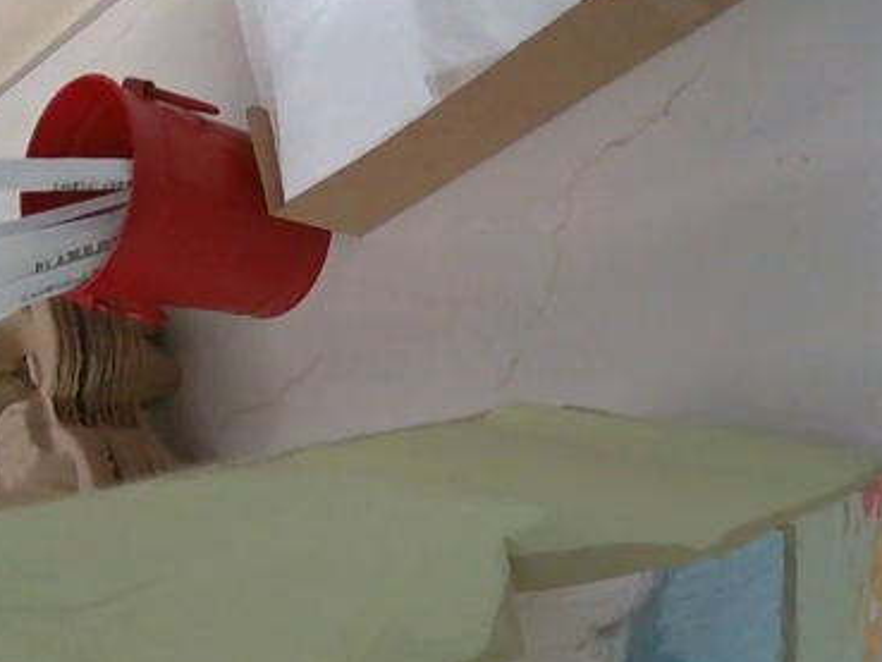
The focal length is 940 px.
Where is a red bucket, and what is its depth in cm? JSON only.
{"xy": [199, 242], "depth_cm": 41.4}
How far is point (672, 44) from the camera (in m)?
0.361
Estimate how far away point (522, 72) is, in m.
0.357
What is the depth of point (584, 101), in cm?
38.4
